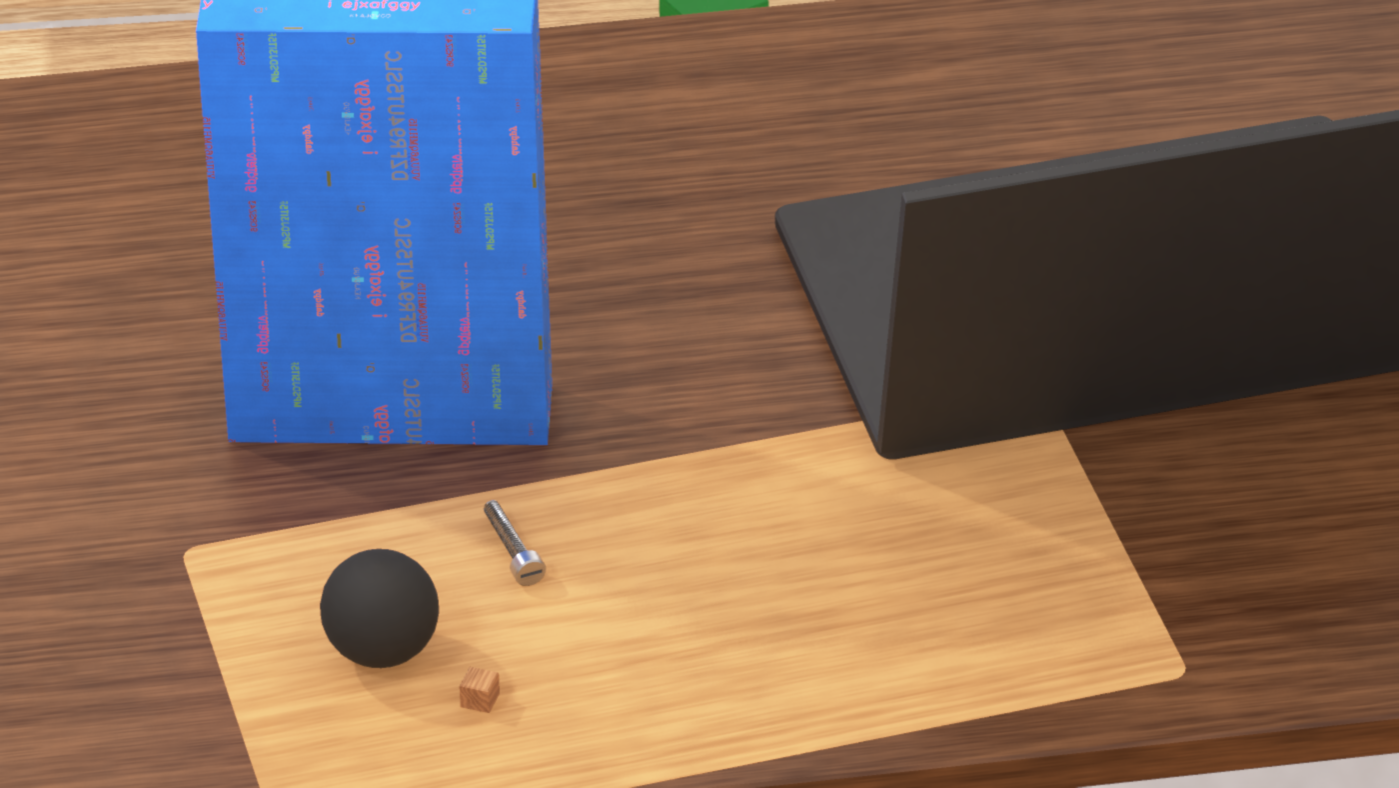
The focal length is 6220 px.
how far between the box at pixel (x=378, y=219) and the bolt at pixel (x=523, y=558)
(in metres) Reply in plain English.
The actual distance between the box at pixel (x=378, y=219) and the bolt at pixel (x=523, y=558) is close to 0.21 m.
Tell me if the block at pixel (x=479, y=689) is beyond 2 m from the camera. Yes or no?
yes
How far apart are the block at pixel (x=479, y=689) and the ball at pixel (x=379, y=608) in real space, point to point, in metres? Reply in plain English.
The 3D distance between the block at pixel (x=479, y=689) and the ball at pixel (x=379, y=608) comes to 0.07 m.
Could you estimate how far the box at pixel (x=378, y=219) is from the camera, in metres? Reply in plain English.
The box at pixel (x=378, y=219) lies at roughly 3.55 m from the camera.
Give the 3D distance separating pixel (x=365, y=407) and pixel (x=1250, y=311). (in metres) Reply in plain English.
The distance separating pixel (x=365, y=407) and pixel (x=1250, y=311) is roughly 0.52 m.
